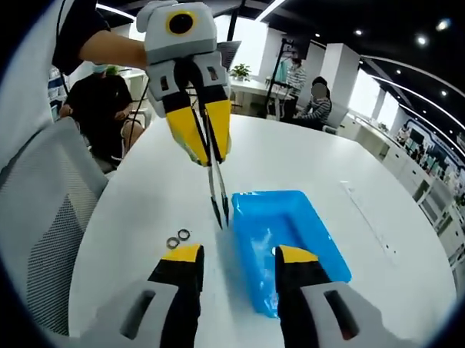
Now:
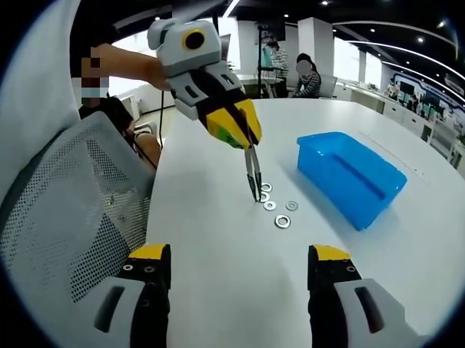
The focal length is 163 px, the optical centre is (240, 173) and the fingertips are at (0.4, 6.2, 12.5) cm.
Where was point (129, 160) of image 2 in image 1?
[86, 166]
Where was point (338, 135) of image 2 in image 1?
[296, 195]
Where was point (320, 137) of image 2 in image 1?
[269, 195]
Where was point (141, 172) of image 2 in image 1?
[94, 178]
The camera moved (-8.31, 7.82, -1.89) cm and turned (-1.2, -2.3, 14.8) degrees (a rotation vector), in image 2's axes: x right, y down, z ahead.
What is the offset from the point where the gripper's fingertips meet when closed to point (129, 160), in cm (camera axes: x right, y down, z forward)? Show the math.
Match in image 1: (86, 166)
Lens distortion: too large to triangulate
Estimated depth ≈ 22.9 cm
Right of the camera ≈ -18.9 cm
Down from the camera ≈ -2.3 cm
Offset = (right, down, depth) - fingertips = (-18.9, -2.3, 22.9) - (0.4, 6.2, 12.5) = (-19.3, -8.5, 10.4) cm
Would the fingertips close on that exact spot? no
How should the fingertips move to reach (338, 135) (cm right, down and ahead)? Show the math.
Match in image 1: (296, 195)
Lens distortion: too large to triangulate
Estimated depth ≈ 26.8 cm
Right of the camera ≈ 18.9 cm
Down from the camera ≈ -7.3 cm
Offset = (right, down, depth) - fingertips = (18.9, -7.3, 26.8) - (0.4, 6.2, 12.5) = (18.5, -13.5, 14.3) cm
Would the fingertips close on that exact spot? no
